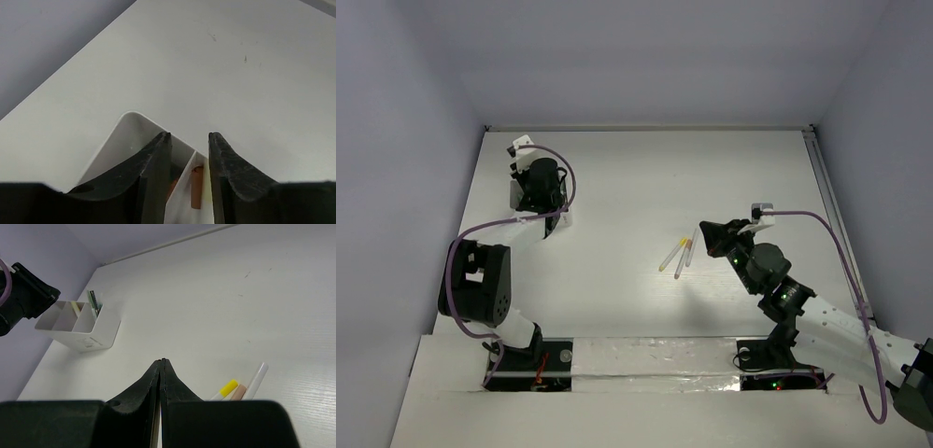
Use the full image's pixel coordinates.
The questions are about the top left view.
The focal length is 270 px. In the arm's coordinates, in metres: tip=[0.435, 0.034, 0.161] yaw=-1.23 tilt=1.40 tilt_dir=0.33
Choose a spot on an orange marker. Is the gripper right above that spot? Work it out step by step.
Orange marker: pixel (197, 187)
Spot straight below the gripper: (189, 156)
Error right in the image ≈ 0.006 m
Error up in the image ≈ -0.013 m
Image right, in the arm's axes = (cos(yaw), sin(yaw)) = (cos(-1.23), sin(-1.23)) = (0.334, -0.942)
Image up, in the arm's axes = (-sin(yaw), cos(yaw)) = (0.942, 0.334)
Move = error right * image right + error up * image up = 0.006 * (0.334, -0.942) + (-0.013) * (0.942, 0.334) = (-0.010, -0.010) m
New position = tip + move = (0.435, 0.034) + (-0.010, -0.010) = (0.425, 0.024) m
Length of the move = sqrt((-0.010)^2 + (-0.010)^2) = 0.014 m
Lined up (within 0.02 m)? 0.014 < 0.02, so yes
